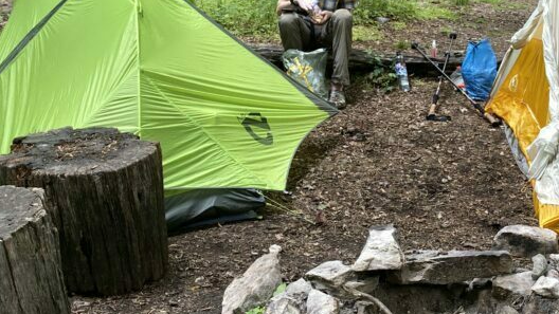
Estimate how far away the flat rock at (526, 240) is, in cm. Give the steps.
Endpoints: (493, 240), (558, 240)
Actual size ≈ 32.5 cm
Size in pixels = 558 - 493 = 65 px
Focal length ≈ 650 px
Distance = focal length · actual size / size in pixels = 650 · 32.5 / 65 = 325.0 cm
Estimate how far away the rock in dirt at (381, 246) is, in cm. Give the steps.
Endpoints: (352, 264), (402, 264)
Actual size ≈ 21.6 cm
Size in pixels = 402 - 352 = 50 px
Distance = focal length · actual size / size in pixels = 650 · 21.6 / 50 = 280.8 cm
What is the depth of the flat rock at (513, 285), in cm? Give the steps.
Endpoints: (492, 287), (534, 282)
Actual size ≈ 17.9 cm
Size in pixels = √((534 - 492)² + (287 - 282)²) = 42 px
Distance = focal length · actual size / size in pixels = 650 · 17.9 / 42 = 277.0 cm
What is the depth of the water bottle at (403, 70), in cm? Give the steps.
Endpoints: (398, 54), (405, 92)
Actual size ≈ 37.5 cm
Size in pixels = √((405 - 398)² + (92 - 54)²) = 39 px
Distance = focal length · actual size / size in pixels = 650 · 37.5 / 39 = 625.0 cm
